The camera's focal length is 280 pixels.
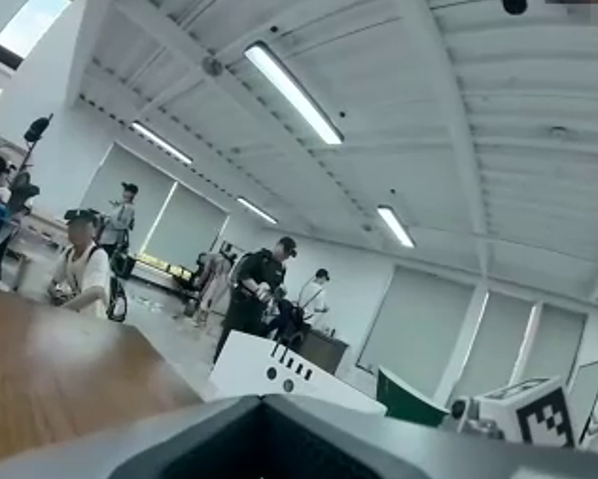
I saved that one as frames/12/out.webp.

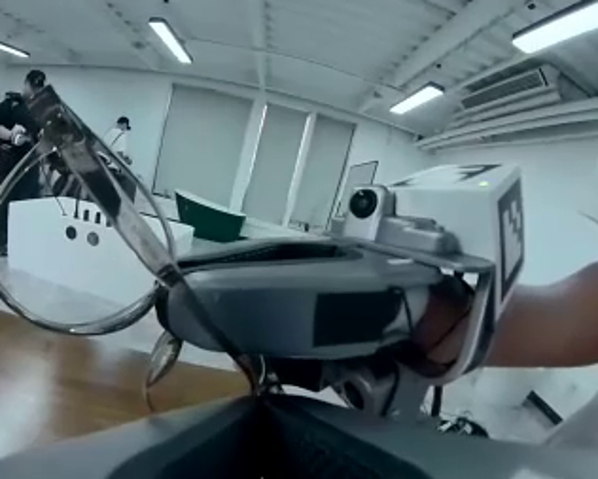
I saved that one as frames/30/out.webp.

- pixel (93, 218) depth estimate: 5.8 feet.
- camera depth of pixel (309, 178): 16.2 feet.
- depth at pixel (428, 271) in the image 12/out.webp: 15.2 feet.
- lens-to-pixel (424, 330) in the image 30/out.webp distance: 0.4 feet.
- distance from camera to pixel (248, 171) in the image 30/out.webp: 15.4 feet.
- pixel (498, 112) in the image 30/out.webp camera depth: 9.1 feet.
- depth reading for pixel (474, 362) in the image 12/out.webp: 12.9 feet.
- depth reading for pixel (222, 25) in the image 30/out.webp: 9.4 feet.
